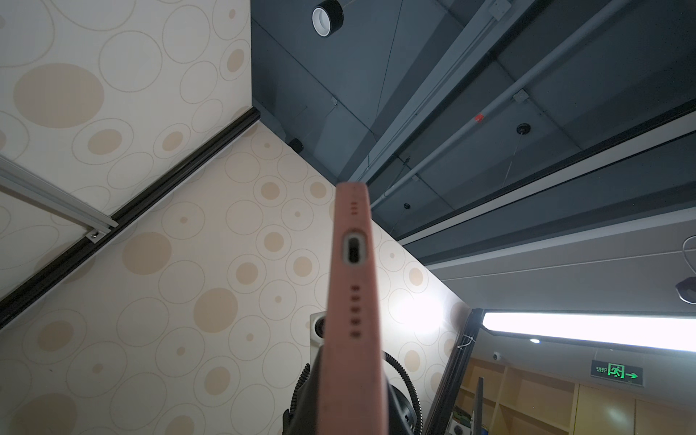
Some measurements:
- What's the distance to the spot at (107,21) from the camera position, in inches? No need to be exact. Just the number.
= 14
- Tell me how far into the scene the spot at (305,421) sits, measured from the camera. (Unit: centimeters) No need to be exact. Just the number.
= 6
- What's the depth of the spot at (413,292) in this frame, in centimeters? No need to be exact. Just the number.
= 84
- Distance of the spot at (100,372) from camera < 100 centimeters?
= Yes.
